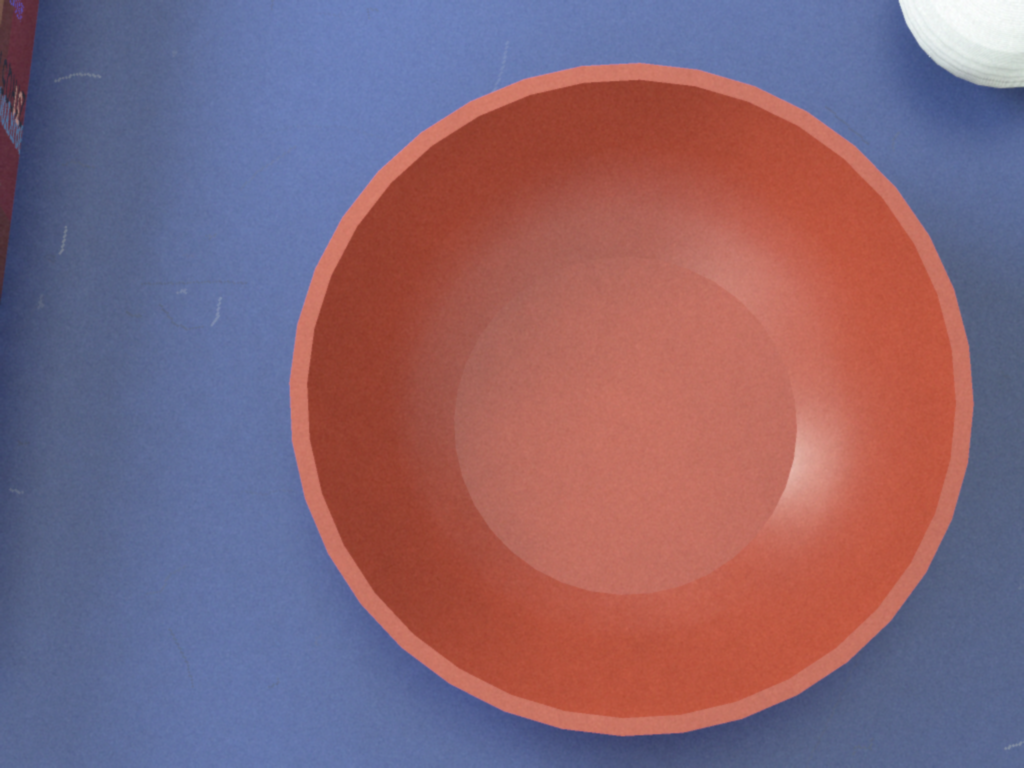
The camera sees the bowl located at column 631, row 399 at a depth of 621 mm.
The range from the camera to the point at column 747, row 494 is 618 mm.
From the lens, the point at column 727, row 318 is about 624 mm away.
